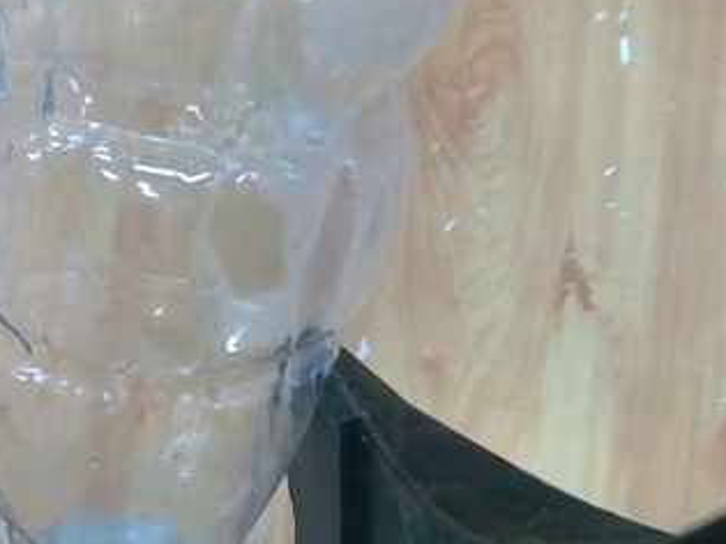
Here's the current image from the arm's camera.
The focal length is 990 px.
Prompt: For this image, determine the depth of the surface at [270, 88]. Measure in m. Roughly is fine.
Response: 0.10 metres

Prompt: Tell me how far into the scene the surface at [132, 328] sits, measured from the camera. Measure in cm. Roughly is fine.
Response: 10 centimetres

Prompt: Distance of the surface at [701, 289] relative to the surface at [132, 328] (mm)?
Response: 271 millimetres

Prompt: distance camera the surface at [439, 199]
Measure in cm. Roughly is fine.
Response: 32 centimetres

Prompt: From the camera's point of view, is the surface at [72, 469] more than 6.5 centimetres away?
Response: yep

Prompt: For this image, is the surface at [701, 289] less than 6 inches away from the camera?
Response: nope

